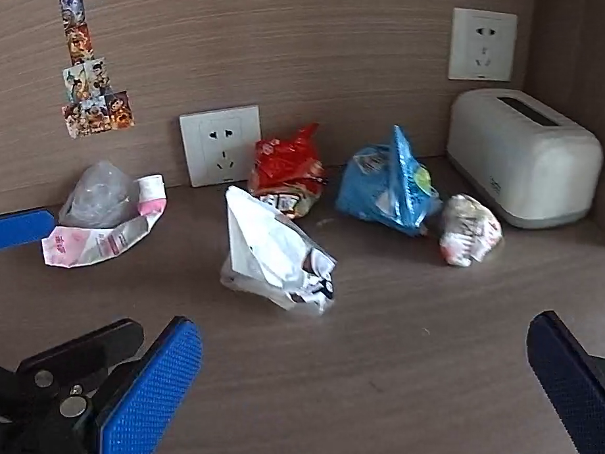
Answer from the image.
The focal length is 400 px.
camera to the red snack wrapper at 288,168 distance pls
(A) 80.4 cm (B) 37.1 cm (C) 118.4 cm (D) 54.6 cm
B

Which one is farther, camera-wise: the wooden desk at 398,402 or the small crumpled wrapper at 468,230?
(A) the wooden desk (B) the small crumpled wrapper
B

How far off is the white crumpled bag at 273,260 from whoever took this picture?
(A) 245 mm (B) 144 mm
A

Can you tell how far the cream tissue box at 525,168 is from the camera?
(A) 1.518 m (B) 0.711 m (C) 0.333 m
C

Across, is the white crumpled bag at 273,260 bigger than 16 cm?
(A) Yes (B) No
B

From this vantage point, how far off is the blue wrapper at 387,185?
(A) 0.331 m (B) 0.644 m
A

